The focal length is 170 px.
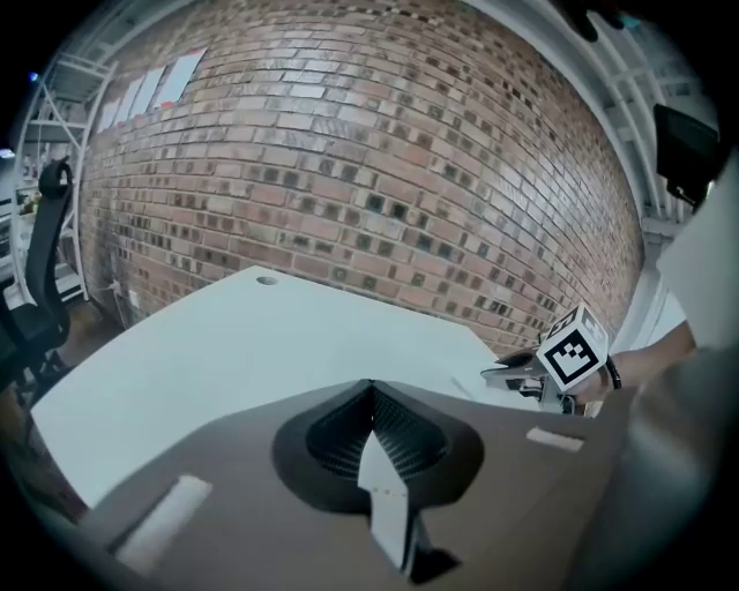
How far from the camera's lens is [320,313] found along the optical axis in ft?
1.24

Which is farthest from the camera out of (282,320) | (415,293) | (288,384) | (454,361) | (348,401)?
(415,293)

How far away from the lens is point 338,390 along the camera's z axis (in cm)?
9.5

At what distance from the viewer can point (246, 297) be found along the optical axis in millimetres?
328

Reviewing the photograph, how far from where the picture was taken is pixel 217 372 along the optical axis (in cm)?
16.0

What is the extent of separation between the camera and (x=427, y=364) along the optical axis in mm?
326

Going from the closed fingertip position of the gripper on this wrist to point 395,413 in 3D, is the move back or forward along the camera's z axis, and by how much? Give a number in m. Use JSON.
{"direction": "back", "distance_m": 0.031}

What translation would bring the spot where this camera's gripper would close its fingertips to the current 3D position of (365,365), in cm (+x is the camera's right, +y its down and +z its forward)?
(-1.2, 6.3, 16.2)

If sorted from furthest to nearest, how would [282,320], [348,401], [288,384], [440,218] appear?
[440,218]
[282,320]
[288,384]
[348,401]

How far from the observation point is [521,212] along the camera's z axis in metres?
0.50

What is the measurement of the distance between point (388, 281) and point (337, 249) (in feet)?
0.62

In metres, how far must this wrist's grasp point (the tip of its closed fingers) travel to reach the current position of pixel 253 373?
0.17

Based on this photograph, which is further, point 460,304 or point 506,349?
point 506,349

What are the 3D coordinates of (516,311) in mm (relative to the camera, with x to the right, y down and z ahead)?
(669, 76, 640)

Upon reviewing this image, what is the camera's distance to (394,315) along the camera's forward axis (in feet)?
1.64

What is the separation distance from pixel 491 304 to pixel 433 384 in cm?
53.2

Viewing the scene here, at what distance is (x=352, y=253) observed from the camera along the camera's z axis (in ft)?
1.72

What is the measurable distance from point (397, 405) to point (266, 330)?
263 mm

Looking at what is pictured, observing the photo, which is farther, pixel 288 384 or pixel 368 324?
pixel 368 324

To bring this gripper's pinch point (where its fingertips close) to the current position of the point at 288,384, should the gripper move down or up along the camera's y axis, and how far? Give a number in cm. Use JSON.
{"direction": "down", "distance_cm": 5.9}

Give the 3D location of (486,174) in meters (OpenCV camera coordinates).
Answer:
(0.400, -0.404, 0.450)

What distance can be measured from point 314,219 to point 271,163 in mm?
227

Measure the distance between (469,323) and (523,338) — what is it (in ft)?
1.34

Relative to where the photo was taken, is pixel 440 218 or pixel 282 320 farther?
pixel 440 218

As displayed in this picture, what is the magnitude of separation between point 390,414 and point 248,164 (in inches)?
26.83

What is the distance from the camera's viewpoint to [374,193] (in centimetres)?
46.5

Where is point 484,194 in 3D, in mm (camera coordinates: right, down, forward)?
(392, -337, 473)
